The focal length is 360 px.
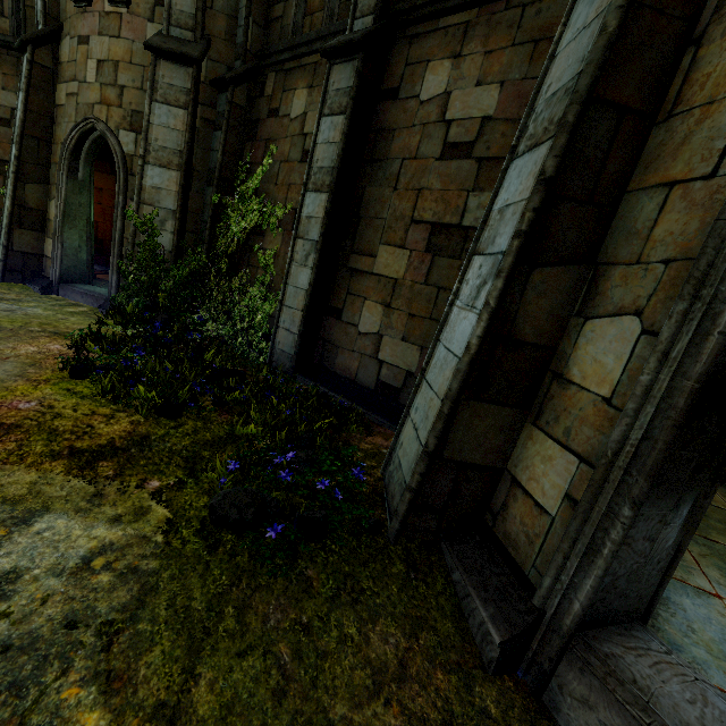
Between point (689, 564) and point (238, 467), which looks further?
point (689, 564)

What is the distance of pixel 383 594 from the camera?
103 inches

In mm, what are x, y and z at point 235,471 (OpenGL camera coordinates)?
(-1178, -1000, -3350)

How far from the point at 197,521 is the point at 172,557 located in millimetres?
343

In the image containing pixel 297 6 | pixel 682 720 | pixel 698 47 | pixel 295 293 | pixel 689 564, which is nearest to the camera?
pixel 682 720

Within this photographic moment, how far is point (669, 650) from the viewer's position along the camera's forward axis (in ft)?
7.49

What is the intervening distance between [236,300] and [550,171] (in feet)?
21.0

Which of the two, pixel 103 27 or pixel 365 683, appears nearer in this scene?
pixel 365 683

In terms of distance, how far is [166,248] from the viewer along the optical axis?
7613 mm

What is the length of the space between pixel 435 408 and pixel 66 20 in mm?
11921

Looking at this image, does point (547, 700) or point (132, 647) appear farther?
point (547, 700)

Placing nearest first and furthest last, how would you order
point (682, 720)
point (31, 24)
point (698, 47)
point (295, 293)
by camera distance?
point (682, 720), point (698, 47), point (295, 293), point (31, 24)

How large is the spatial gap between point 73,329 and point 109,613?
601cm

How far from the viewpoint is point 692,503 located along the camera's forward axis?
2199 millimetres

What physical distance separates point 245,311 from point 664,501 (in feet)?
24.6

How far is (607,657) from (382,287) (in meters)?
4.70

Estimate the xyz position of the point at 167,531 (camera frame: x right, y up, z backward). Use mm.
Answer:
(-1396, -1202, -2590)

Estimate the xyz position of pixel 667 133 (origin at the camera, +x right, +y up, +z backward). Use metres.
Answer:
(1.92, 1.45, -2.29)

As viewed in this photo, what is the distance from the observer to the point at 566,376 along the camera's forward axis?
2.64 meters

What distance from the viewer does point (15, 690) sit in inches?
64.6

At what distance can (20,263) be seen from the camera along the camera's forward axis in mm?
9000

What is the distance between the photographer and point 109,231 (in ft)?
46.6

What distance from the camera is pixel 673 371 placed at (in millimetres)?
1915
